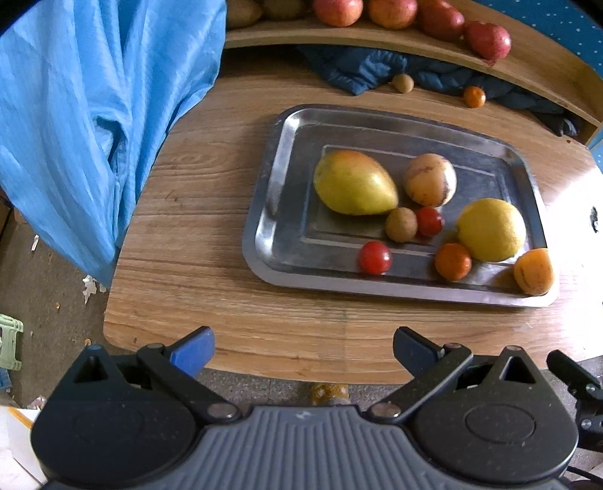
Work out which of the tan round fruit at pixel (430,179) and the lemon at pixel (492,230) is closer to the camera. lemon
Point (275,208) is how far from the camera, in inches? 9.1
Could you estimate how far the small orange at pixel (452,261) is from the camera, in inches? 7.4
From where this photo was taken, how far away is the yellow-green mango at pixel (354,183), in inches? 7.4
Range to the orange-yellow fruit at pixel (533,271), in inches? 6.5
Which of the steel tray at pixel (274,196) and the small brown fruit at pixel (401,225) is the camera farther from? steel tray
